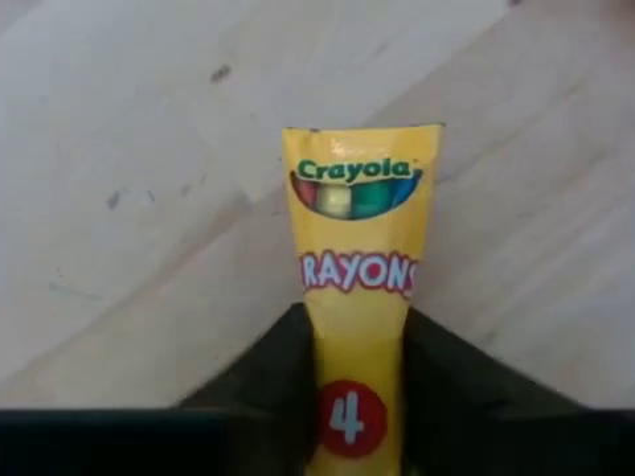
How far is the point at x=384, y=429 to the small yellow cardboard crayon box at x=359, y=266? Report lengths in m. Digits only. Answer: 0.03
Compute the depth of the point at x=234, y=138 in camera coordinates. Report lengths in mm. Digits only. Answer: 109
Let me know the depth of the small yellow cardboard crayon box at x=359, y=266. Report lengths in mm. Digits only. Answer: 82
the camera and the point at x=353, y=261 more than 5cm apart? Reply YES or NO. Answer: YES
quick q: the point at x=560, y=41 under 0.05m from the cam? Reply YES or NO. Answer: NO
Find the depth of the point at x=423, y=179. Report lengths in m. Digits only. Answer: 0.08
